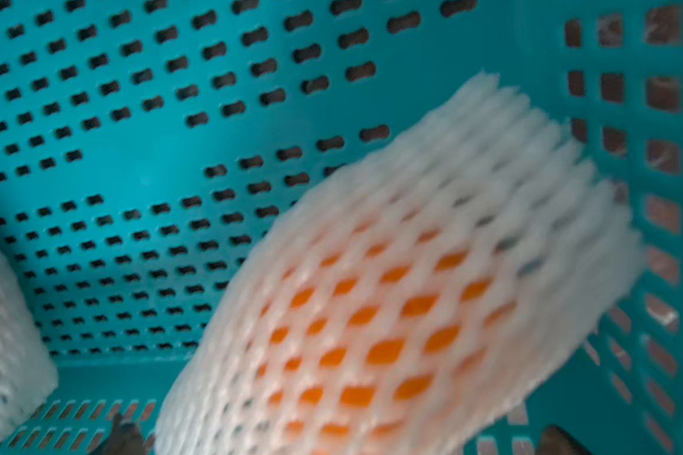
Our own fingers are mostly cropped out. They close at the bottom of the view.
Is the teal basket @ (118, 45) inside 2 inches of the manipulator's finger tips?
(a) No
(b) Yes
a
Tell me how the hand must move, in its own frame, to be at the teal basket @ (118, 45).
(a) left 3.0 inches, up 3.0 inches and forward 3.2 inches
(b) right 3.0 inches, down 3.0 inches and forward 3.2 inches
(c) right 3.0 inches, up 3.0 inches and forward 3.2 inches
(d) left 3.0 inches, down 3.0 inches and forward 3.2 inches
a
